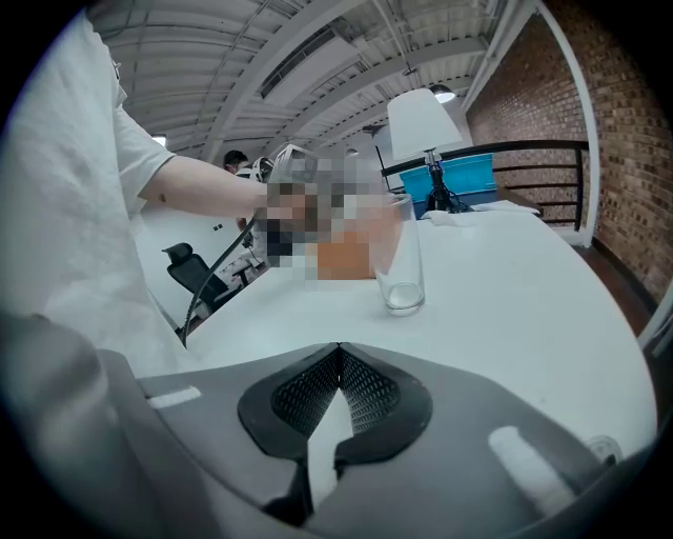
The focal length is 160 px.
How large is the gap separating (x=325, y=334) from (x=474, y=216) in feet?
1.452

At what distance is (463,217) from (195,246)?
160.44 inches

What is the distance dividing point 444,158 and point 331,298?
158.4 centimetres

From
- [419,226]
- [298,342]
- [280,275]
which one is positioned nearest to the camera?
[298,342]

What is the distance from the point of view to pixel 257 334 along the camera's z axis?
0.257 meters

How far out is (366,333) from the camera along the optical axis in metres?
0.182

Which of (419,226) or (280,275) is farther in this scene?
(280,275)

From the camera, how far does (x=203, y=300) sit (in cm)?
104.9

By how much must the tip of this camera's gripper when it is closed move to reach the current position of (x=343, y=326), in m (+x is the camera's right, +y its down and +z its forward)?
(0.014, 0.028, 0.098)

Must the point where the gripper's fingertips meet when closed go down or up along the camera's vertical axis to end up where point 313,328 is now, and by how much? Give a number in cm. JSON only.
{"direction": "down", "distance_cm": 3.8}

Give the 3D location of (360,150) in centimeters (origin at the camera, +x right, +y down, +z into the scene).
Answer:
(71.3, -371.8, 438.1)

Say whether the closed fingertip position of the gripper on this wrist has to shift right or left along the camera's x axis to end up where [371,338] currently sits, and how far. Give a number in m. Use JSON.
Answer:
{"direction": "right", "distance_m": 0.046}

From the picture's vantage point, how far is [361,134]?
4093mm

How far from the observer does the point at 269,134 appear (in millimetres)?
3109

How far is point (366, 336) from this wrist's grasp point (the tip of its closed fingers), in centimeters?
8.7

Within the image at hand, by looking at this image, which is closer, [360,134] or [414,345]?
[414,345]

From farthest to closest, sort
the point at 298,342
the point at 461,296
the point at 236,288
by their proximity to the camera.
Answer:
the point at 236,288 → the point at 298,342 → the point at 461,296

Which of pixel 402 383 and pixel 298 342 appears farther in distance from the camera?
pixel 298 342

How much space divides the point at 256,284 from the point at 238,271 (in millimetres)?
1274

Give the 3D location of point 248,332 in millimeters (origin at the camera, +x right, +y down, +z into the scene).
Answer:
(-173, 127, 272)

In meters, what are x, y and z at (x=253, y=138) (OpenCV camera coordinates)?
(-1.996, -3.055, 2.915)

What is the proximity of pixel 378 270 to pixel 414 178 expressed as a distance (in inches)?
26.19

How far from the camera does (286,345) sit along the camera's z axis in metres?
0.208

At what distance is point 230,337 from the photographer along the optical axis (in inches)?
10.84

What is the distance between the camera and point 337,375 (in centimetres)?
9.6

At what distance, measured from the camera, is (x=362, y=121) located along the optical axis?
3.676 meters

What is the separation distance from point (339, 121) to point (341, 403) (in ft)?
18.626
